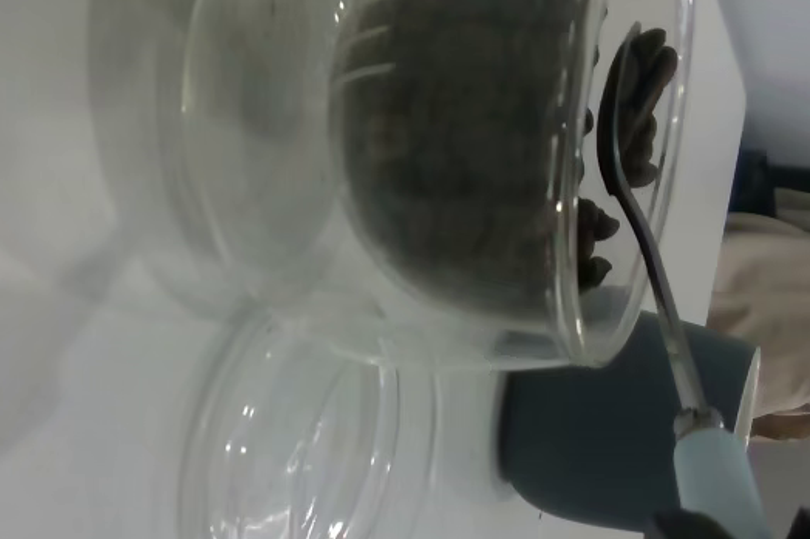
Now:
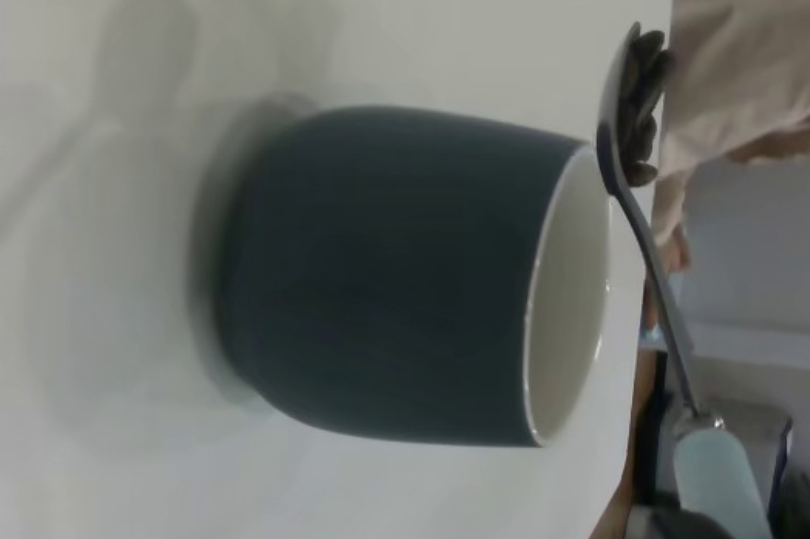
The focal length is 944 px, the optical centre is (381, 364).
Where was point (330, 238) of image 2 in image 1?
[587, 378]
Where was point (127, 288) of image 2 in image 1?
[470, 384]
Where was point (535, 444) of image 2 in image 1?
hidden
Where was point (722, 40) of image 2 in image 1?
[739, 331]
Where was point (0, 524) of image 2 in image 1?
[402, 508]
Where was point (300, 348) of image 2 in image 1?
[552, 448]
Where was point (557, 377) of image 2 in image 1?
hidden
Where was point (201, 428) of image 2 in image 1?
[471, 495]
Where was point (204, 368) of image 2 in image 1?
[482, 453]
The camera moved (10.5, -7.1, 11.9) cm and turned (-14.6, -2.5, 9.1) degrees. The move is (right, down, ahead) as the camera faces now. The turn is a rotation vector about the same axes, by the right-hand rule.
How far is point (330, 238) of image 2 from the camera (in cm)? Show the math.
Same point in image 1: (587, 378)
Lens distortion: small
With the camera's turn undone = (587, 378) rotated by (14.6, 2.5, -9.1) degrees = (618, 95)
Disparity in x = 618 - 330 = 288 px
Pixels from centre = 618 - 381 = 237 px
Depth = (focal length * move right - pixels from centre * move ahead) / disparity = (944 * 10.5 - 237 * 11.9) / 288 = (9912 - 2820.3) / 288 = 7091.7 / 288 = 24.6 cm
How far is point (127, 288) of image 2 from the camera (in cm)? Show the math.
Same point in image 1: (470, 384)
Lens distortion: small
With the camera's turn undone = (470, 384) rotated by (14.6, 2.5, -9.1) degrees = (498, 121)
Disparity in x = 498 - 127 = 371 px
Pixels from centre = 498 - 381 = 117 px
Depth = (focal length * move right - pixels from centre * move ahead) / disparity = (944 * 10.5 - 117 * 11.9) / 371 = (9912 - 1392.3) / 371 = 8519.7 / 371 = 23.0 cm
